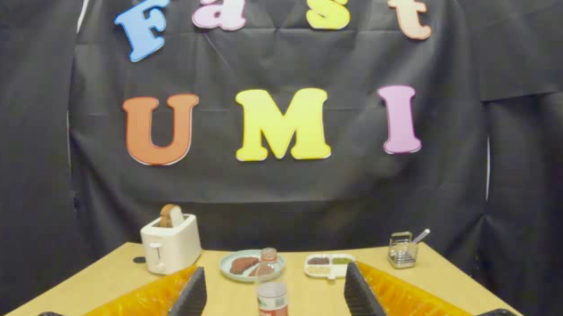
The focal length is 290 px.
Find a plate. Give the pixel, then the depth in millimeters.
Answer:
[232, 271], 816 millimeters

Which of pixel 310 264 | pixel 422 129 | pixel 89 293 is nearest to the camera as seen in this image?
pixel 89 293

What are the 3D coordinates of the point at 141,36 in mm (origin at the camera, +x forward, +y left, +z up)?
(1055, 619, 614)

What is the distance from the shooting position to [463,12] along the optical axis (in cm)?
102.0

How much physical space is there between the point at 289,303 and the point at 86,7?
1.680m

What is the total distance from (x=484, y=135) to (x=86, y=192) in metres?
1.772

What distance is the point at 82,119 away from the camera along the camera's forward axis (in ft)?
3.339

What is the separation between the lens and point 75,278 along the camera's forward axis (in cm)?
65.2

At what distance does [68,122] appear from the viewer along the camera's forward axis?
100.2 cm

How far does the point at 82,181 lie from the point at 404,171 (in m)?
1.357

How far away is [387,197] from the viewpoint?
106.5 cm

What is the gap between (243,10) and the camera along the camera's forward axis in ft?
3.500

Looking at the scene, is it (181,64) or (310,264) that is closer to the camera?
(310,264)

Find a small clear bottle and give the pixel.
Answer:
(272, 305)

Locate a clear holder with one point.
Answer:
[403,251]

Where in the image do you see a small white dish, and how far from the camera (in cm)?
(328, 264), 84.8 cm

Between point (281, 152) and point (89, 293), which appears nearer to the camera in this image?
point (89, 293)

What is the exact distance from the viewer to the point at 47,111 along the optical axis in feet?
2.886

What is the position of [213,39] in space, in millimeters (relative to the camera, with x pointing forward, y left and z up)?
(1069, 278, 560)

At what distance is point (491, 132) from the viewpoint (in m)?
1.007

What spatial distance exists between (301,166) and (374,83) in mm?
483

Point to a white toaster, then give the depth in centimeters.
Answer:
[169, 244], 74.9 centimeters
